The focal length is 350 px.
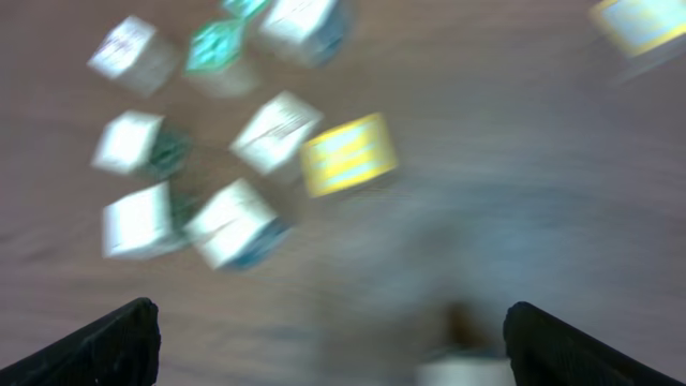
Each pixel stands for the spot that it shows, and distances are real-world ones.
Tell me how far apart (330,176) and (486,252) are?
0.270ft

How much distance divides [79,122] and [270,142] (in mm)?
185

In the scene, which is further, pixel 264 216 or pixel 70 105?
pixel 70 105

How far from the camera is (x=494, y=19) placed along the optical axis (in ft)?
0.62

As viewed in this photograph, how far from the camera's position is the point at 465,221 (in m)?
0.17

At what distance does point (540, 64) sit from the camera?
0.18 metres

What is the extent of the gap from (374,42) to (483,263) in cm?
13.9

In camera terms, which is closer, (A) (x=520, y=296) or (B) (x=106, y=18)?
(A) (x=520, y=296)

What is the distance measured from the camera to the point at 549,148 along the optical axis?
168 mm

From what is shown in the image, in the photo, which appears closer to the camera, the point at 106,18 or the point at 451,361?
the point at 451,361

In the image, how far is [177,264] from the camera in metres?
0.21

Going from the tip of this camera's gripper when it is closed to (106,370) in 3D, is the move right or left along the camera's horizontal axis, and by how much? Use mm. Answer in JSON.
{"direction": "left", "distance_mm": 50}

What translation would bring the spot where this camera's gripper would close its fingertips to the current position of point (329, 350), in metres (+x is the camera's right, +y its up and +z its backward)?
(-0.005, -0.045, -0.080)

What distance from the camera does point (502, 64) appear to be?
18.3 centimetres

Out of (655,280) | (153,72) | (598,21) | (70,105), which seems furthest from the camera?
(70,105)

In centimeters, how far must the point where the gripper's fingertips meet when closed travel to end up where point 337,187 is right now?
7.6

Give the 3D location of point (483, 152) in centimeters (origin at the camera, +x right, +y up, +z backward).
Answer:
(7.3, 1.9, -17.6)

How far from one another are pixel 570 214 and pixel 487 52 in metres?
0.10

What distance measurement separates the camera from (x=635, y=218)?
15.2 centimetres

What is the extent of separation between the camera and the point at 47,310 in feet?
0.75

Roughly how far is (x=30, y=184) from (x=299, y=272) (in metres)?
0.23

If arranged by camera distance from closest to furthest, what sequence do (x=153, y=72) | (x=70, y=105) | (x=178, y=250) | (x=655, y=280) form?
(x=655, y=280), (x=178, y=250), (x=153, y=72), (x=70, y=105)

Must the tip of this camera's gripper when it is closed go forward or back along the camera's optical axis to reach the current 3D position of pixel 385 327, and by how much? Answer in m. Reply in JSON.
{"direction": "forward", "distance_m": 0.075}

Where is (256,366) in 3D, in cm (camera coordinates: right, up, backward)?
(-4.4, -9.3, -18.3)

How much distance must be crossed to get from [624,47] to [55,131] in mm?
372

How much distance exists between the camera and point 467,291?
0.537ft

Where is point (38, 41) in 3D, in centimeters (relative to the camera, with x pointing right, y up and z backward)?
(-26.0, 12.9, -29.7)
